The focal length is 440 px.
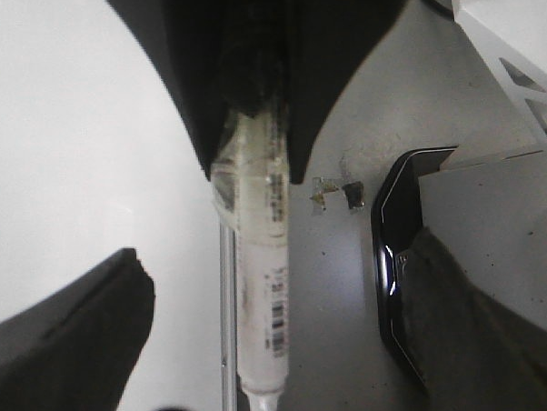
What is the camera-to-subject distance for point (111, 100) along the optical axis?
367 mm

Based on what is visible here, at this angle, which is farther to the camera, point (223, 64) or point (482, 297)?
point (223, 64)

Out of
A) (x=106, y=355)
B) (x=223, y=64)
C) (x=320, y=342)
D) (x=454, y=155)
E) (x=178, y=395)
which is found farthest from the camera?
(x=320, y=342)

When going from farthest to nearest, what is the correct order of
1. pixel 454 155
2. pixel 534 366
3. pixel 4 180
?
pixel 454 155
pixel 4 180
pixel 534 366

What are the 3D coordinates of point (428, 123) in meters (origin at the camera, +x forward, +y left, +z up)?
(1.118, -0.392, 0.208)

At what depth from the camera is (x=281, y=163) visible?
123 millimetres

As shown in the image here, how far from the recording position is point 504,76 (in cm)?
43.4

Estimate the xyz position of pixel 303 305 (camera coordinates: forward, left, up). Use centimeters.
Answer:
(111.6, -7.3, -24.5)

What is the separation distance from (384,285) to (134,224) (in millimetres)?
764

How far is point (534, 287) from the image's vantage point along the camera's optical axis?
0.581 m

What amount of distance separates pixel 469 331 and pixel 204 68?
86 mm

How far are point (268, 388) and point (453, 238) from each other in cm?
72.7

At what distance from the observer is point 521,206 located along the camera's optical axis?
599 millimetres

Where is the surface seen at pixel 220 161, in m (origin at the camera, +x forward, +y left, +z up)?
(0.132, 0.016, 0.013)

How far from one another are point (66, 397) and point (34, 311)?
1.6 centimetres

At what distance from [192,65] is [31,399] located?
7.6 centimetres

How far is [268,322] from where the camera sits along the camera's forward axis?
12.5cm

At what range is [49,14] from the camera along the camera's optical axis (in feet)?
1.103

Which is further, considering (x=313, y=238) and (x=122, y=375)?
(x=313, y=238)

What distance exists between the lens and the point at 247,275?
4.94 inches

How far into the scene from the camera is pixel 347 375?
3.543 ft

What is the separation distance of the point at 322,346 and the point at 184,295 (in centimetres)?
75.6
